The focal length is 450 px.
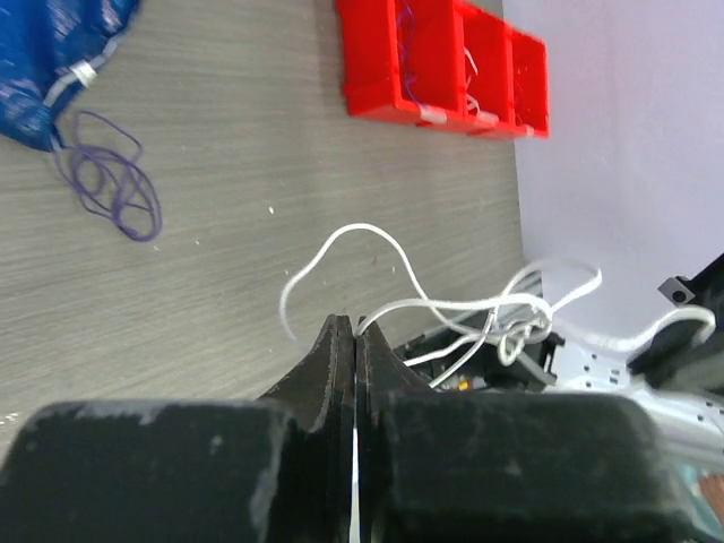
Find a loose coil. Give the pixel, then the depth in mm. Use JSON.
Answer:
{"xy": [115, 187], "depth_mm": 328}

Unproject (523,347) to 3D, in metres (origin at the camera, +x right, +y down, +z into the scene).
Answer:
(0.193, 0.089, 0.535)

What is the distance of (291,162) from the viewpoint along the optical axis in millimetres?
439

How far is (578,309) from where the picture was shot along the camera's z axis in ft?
2.673

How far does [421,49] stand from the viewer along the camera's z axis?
53.1cm

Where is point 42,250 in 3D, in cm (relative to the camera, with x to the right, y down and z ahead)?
(-21.7, -1.6, 29.7)

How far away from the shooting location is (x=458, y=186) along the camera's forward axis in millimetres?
646

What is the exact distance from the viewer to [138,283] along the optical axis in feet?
1.119

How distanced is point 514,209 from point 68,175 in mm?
660

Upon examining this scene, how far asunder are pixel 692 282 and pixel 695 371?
3.54 inches

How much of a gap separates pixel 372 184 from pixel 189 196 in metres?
0.222

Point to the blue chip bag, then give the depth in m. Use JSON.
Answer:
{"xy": [51, 62], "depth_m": 0.287}

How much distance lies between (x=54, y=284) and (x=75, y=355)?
0.171 feet

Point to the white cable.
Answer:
[453,312]

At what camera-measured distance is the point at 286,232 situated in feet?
1.433

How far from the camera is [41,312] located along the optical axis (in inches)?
11.72

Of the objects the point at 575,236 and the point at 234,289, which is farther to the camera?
the point at 575,236

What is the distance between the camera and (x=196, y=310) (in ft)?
1.228

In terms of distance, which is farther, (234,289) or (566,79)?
(566,79)

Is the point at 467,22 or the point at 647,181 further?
the point at 647,181
